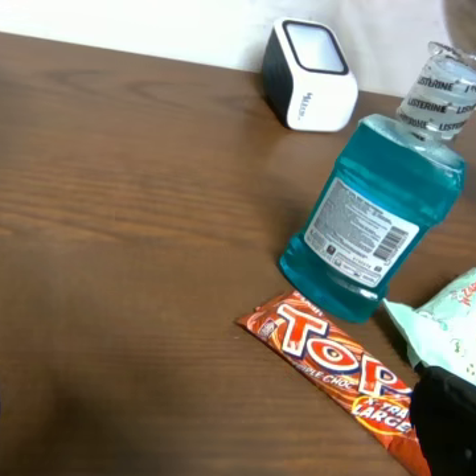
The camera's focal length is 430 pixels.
Still short of the bottle after the jaws advance 36 centimeters straight ahead? Return a boolean. -> false
Sideways distance, fingertips to the bottle? Answer in centimeters. A rough figure will do. Use signs: + is right. -> +11
hmm, the mint-green plastic wipes packet... left of my hand or right? -> right
what's the forward distance to the mint-green plastic wipes packet from the fingertips along the approach axis
Answer in centimeters. A rough figure will do. -> 16
